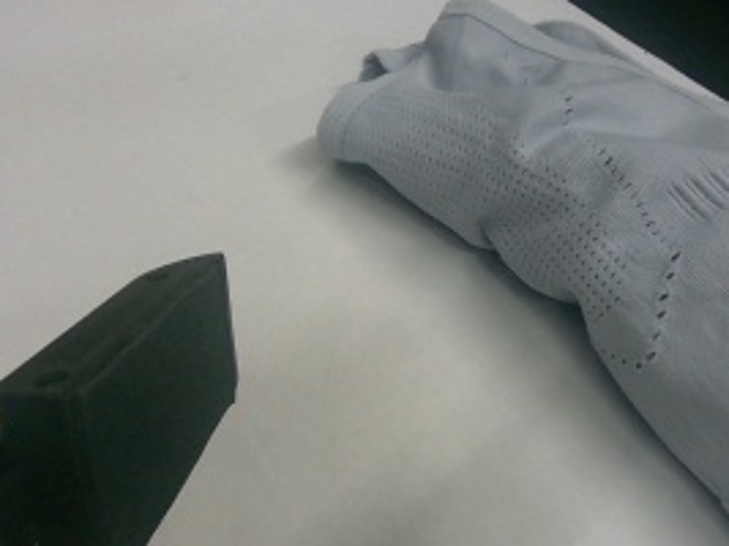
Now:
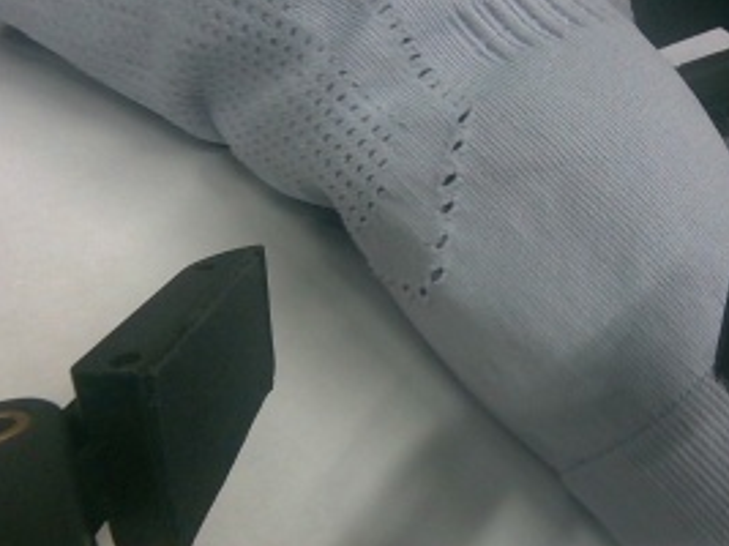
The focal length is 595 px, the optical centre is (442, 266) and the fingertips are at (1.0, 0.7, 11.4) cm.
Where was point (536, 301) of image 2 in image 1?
[714, 375]
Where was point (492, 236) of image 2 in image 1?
[690, 335]
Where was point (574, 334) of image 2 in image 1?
out of view
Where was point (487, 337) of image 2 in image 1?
[676, 397]
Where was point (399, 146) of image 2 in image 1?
[631, 272]
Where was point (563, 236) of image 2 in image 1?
out of view
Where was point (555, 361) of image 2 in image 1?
[728, 421]
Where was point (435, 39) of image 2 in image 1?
[658, 204]
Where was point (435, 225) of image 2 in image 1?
[652, 325]
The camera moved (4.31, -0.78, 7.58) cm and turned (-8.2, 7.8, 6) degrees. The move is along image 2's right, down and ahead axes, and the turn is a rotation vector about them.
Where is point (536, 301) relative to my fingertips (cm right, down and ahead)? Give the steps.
Same point in image 1: (714, 375)
Lens distortion: small
Without the rotation = (714, 375) rotated by (8.2, -7.8, -6) degrees = (623, 262)
Disparity in x = 623 - 536 = 87 px
Pixels from centre = 623 - 442 = 181 px
Depth = (focal length * move right - pixels from centre * move ahead) / disparity = (595 * 4.31 - 181 * 7.58) / 87 = (2564.45 - 1371.98) / 87 = 1192.47 / 87 = 13.7 cm
Right of the camera = (x - centre x) * depth / focal length = (536 - 442) * 13.7 / 595 = 2.2 cm
Down from the camera = (y - centre y) * depth / focal length = (301 - 266) * 13.7 / 595 = 0.8 cm
From the fingertips = (right, down, depth) - fingertips = (2.2, 0.8, 13.7) - (1.0, 0.7, 11.4) = (1.2, 0.1, 2.3) cm
Between the fingers? no
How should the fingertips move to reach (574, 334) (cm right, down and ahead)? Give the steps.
Same point in image 1: out of view, so can't triangulate
Estimated depth: about 13.2 cm
Right of the camera = (x - centre x) * depth / focal length = (574 - 442) * 13.2 / 595 = 2.9 cm
Down from the camera = (y - centre y) * depth / focal length = (334 - 266) * 13.2 / 595 = 1.5 cm
From the fingertips = (right, down, depth) - fingertips = (2.9, 1.5, 13.2) - (1.0, 0.7, 11.4) = (1.9, 0.8, 1.8) cm
Between the fingers? no
